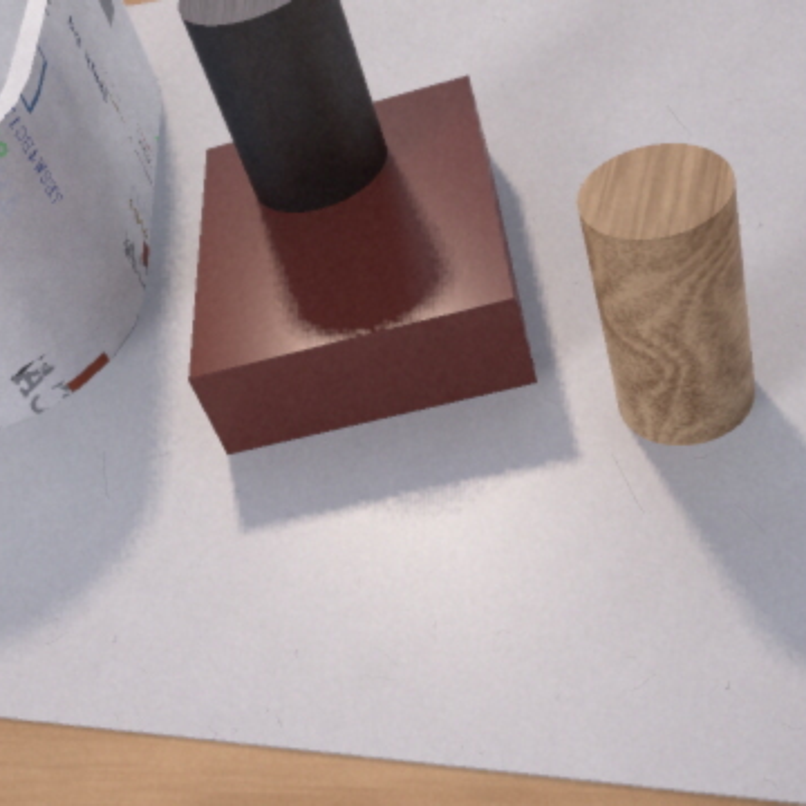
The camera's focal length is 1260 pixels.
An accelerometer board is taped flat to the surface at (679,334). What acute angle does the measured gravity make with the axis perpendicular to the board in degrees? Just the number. 90
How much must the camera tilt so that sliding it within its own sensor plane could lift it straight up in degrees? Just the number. 43
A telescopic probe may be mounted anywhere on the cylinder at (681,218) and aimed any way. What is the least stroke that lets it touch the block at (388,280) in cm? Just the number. 2.3
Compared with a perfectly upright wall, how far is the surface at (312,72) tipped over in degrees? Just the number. 0
